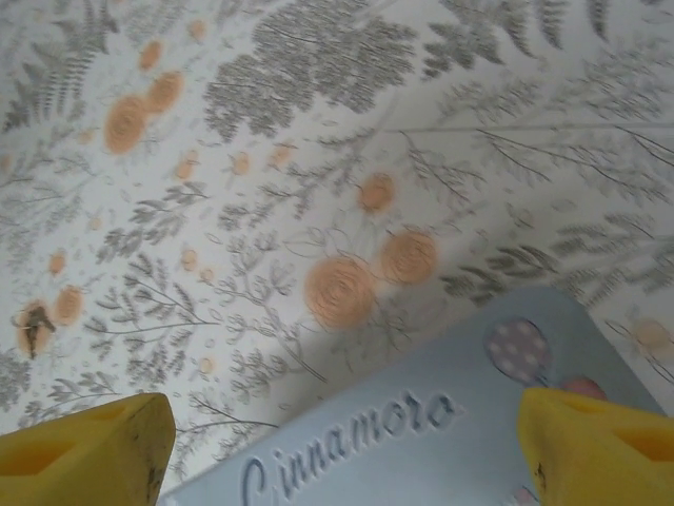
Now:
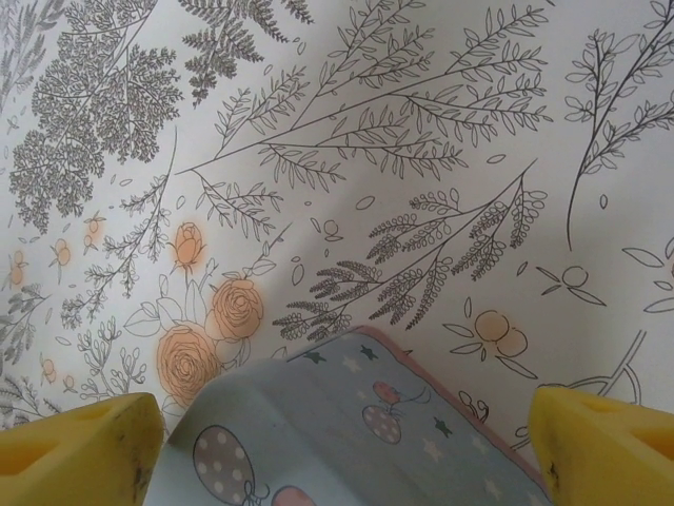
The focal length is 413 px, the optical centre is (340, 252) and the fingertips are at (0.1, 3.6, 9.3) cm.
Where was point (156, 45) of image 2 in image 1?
[401, 22]
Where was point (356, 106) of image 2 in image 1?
[580, 128]
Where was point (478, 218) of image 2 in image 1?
[666, 247]
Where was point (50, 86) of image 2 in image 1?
[278, 23]
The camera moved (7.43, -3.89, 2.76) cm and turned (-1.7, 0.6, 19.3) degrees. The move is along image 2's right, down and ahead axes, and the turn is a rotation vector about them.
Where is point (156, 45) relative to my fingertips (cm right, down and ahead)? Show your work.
Match in image 1: (401, 22)
Lens distortion: small
Corrected for the turn = (401, 22) rotated by (1.7, -0.6, -19.3) degrees = (315, -1)
Shift in x = 315 − 156 = 159 px
Pixels from centre = 315 − 340 = -25 px
Depth = (focal length × move right − pixels from centre × move ahead) ÷ shift = (413 × 7.43 − (-25) × 2.76) ÷ 159 = (3068.59 − (-69)) ÷ 159 = 3137.59 ÷ 159 = 19.7 cm
Right of the camera ≈ -8.9 cm
Down from the camera ≈ -10.0 cm
From the fingertips = (right, down, depth) − fingertips = (-8.9, -10.0, 19.7) − (0.1, 3.6, 9.3) = (-9.0, -13.6, 10.4) cm
Between the fingers? no
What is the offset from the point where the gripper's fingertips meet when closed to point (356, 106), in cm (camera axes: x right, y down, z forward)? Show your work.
Match in image 1: (580, 128)
Lens distortion: small
Corrected for the turn = (580, 128) rotated by (1.7, -0.6, -19.3) degrees = (520, 43)
Shift in x = 520 − 356 = 164 px
Pixels from centre = 520 − 340 = 180 px
Depth = (focal length × move right − pixels from centre × move ahead) ÷ shift = (413 × 7.43 − 180 × 2.76) ÷ 164 = (3068.59 − 496.8) ÷ 164 = 2571.79 ÷ 164 = 15.7 cm
Right of the camera = (x − centre x) × depth ÷ focal length = (356 − 340) × 15.7 ÷ 413 = 0.6 cm
Down from the camera = (y − centre y) × depth ÷ focal length = (106 − 252) × 15.7 ÷ 413 = -5.6 cm
From the fingertips = (right, down, depth) − fingertips = (0.6, -5.6, 15.7) − (0.1, 3.6, 9.3) = (0.5, -9.2, 6.4) cm
Between the fingers? no
